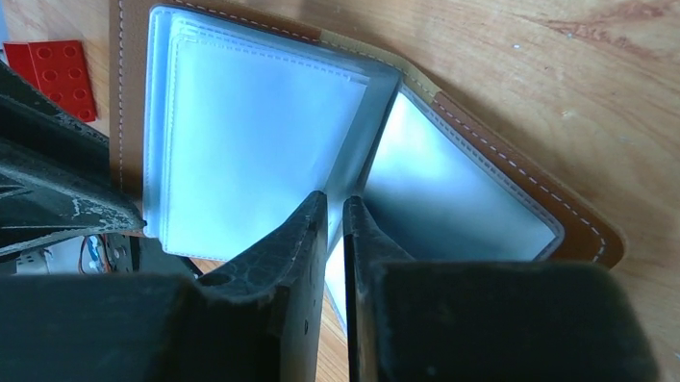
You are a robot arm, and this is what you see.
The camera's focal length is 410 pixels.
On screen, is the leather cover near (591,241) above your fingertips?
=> no
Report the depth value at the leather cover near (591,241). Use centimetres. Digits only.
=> 9.6
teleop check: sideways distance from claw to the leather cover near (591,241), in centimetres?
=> right 6.2
